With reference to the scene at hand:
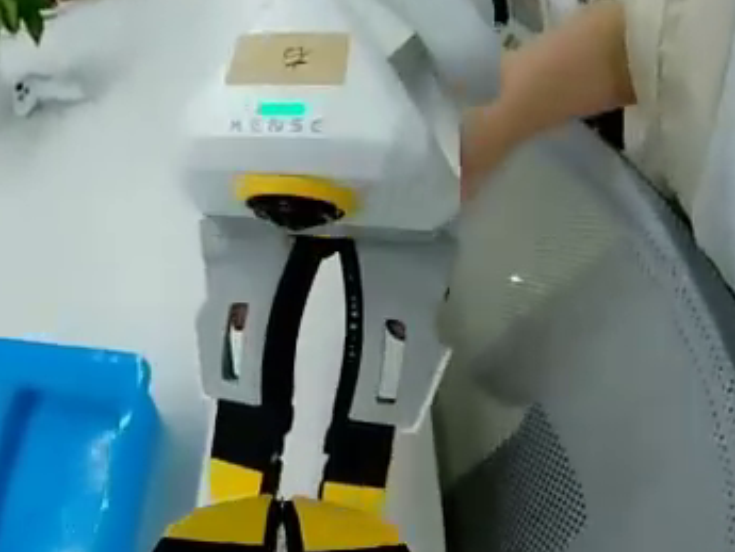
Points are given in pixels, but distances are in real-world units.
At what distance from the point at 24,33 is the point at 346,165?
133.6 centimetres

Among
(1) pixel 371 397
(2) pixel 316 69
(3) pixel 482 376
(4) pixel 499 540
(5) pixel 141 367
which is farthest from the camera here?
(3) pixel 482 376

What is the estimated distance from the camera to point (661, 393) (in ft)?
0.628

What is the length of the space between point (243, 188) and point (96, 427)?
0.720ft

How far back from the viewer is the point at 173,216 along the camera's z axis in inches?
14.37

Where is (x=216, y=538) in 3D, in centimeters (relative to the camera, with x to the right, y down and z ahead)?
(-2.9, 5.4, 7.7)

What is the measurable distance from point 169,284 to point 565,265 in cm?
27.9

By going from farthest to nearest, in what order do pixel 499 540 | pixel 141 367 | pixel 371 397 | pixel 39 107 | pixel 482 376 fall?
pixel 39 107
pixel 482 376
pixel 499 540
pixel 141 367
pixel 371 397

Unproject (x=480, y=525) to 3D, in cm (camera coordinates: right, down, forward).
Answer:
(7.6, 15.3, 24.4)

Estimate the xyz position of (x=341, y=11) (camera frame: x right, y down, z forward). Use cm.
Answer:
(-0.3, -5.7, 8.6)

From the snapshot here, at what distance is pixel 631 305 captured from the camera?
0.223 metres

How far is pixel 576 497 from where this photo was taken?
0.212 m

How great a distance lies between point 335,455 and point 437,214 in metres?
0.081

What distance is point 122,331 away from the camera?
27.7 centimetres

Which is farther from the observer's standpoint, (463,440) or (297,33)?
(463,440)

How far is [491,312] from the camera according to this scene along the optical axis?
0.311 metres

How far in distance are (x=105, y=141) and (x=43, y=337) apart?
284 millimetres

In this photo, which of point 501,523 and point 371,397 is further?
point 501,523

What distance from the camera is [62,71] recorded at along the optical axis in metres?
0.600

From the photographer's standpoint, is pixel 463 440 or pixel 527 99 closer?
pixel 527 99

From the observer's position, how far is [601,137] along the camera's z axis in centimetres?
25.6

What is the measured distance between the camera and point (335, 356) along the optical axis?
11.45 inches

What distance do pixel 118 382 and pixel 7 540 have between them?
123 mm
